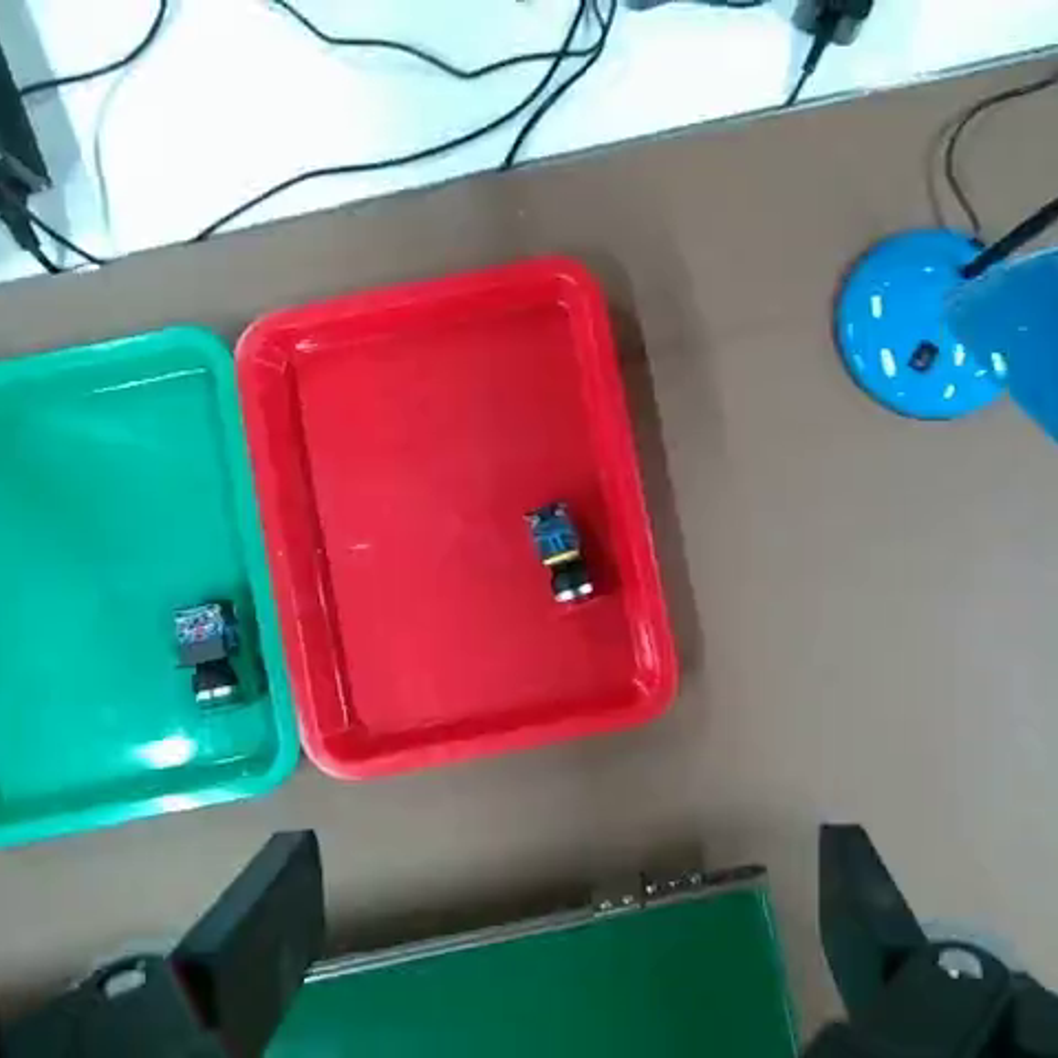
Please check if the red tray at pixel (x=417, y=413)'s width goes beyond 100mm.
Yep
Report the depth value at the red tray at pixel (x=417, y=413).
0.622m
